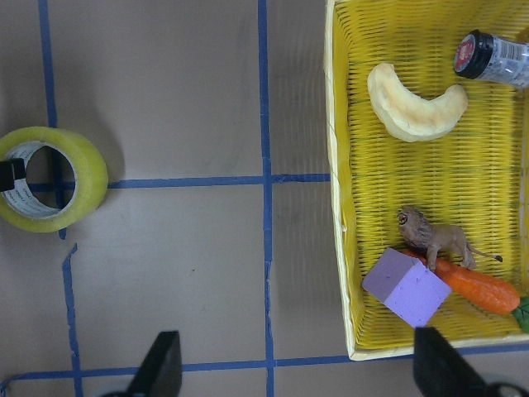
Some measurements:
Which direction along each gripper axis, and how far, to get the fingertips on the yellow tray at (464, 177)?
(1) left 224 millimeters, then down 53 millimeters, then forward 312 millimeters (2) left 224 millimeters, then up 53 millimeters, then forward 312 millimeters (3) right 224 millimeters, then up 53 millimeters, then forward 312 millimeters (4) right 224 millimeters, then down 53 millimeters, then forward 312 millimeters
3

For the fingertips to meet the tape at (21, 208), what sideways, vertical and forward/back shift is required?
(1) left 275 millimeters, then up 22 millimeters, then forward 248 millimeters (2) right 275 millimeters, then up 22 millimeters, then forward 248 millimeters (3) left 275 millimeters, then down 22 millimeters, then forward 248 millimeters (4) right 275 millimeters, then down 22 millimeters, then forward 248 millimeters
1

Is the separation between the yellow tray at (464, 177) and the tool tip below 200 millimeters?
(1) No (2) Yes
1

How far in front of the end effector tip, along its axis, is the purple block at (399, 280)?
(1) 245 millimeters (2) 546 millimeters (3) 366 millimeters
1

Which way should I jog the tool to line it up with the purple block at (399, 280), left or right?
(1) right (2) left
1

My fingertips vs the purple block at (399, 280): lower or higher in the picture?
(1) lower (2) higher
1

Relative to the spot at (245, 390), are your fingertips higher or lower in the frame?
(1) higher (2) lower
1

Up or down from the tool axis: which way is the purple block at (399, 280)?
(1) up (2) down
2

